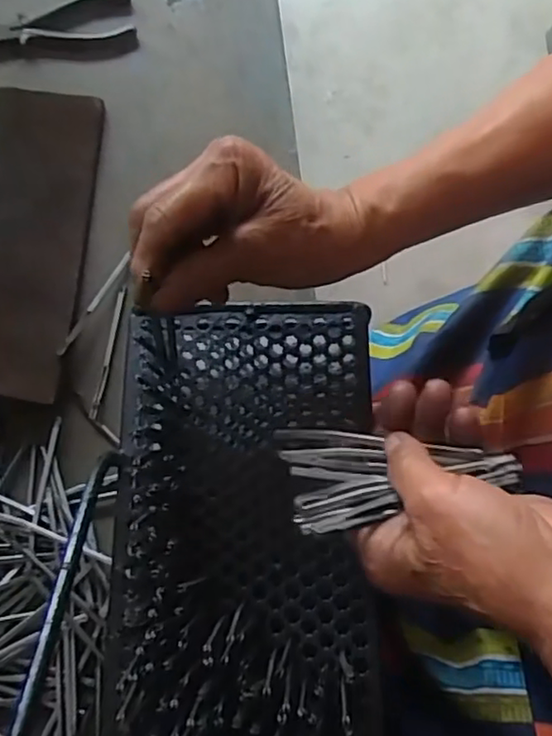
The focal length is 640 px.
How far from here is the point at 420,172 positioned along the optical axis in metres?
0.317

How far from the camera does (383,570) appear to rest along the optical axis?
28.0 centimetres

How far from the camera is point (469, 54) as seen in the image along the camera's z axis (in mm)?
1093

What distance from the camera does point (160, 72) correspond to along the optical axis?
1.744 ft

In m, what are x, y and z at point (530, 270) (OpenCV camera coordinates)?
(0.177, -0.068, 0.441)

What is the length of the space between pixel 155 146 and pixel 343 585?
37.1cm

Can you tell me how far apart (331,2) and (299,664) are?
1152 mm

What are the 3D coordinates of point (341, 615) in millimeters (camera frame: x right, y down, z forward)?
(35, 132, 344)

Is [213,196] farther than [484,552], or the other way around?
[213,196]

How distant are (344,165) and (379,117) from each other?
114mm

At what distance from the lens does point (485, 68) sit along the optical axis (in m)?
1.087

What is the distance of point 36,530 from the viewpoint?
1.421 feet

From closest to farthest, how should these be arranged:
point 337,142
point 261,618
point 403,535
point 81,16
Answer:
1. point 403,535
2. point 261,618
3. point 81,16
4. point 337,142

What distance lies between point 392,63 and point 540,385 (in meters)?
0.942

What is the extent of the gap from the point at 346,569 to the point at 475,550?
0.119 m

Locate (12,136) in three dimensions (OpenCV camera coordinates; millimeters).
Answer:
(-207, -182, 498)

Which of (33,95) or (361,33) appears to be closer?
(33,95)

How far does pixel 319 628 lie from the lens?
1.132 feet

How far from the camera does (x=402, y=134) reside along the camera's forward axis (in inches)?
42.58

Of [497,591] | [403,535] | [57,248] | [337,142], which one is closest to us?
[497,591]

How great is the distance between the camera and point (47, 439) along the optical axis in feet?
1.478

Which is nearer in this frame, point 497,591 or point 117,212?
point 497,591

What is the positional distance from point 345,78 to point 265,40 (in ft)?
2.120
